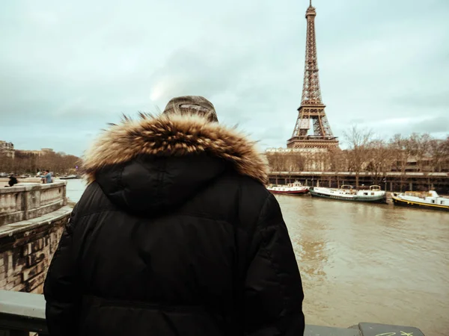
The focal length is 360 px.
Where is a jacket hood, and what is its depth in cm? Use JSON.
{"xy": [167, 159], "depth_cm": 103.1}
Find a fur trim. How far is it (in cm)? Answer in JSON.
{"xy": [173, 144], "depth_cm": 103.8}
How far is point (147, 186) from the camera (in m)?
0.996
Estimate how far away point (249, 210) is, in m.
1.058
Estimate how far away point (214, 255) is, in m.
1.035
